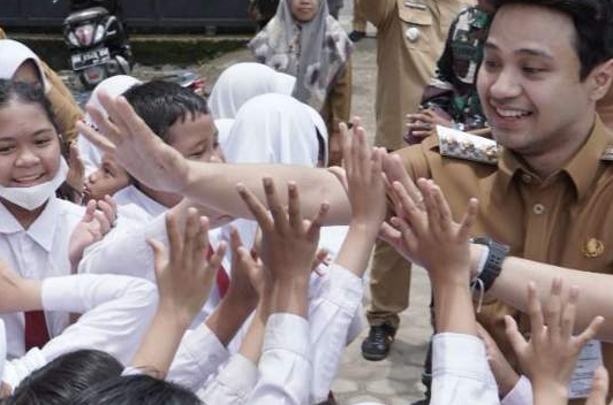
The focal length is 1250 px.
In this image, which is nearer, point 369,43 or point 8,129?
point 8,129

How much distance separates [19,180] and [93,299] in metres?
0.60

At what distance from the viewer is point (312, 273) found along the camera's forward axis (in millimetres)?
2870

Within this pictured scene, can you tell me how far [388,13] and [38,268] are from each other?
2.73 meters

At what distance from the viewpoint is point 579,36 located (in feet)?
8.10

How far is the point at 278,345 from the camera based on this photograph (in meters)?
2.35

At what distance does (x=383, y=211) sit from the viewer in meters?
2.44

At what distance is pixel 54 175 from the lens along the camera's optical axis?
350cm

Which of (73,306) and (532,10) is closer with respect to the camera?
(532,10)

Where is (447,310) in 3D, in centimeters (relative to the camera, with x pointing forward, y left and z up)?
(214, -24, -18)

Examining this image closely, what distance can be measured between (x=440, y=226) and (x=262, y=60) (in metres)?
4.61

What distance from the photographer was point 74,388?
2.24 meters

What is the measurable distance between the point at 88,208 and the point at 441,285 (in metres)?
1.57

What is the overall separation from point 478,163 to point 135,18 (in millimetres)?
9499

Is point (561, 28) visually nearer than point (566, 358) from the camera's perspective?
No

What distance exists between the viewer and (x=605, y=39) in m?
2.49

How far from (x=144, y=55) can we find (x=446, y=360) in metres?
9.88

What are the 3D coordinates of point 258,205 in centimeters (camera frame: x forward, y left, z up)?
(235, 9, -1)

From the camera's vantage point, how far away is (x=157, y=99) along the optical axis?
3.62 m

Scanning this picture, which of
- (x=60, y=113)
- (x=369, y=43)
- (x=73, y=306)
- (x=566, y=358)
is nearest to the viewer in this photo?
(x=566, y=358)

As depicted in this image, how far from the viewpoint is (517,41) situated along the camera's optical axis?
2.47 m

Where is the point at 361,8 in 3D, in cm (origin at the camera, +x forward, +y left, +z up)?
(564, -25, 87)

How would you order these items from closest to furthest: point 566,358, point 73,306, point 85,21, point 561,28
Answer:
point 566,358
point 561,28
point 73,306
point 85,21
